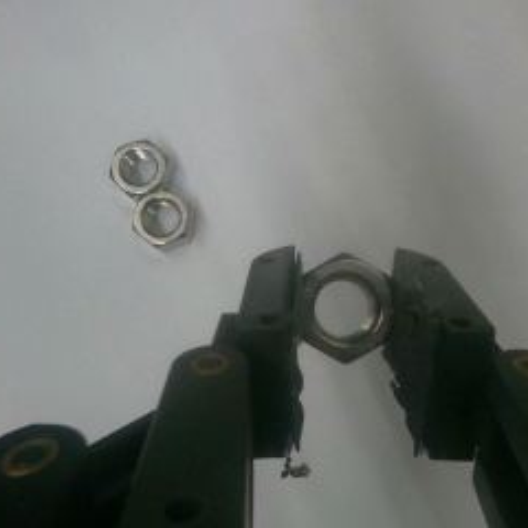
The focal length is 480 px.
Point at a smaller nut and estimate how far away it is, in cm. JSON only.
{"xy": [166, 236], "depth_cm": 18.0}
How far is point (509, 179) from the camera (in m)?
0.20
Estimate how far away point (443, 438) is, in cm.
7.9
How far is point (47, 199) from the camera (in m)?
0.19
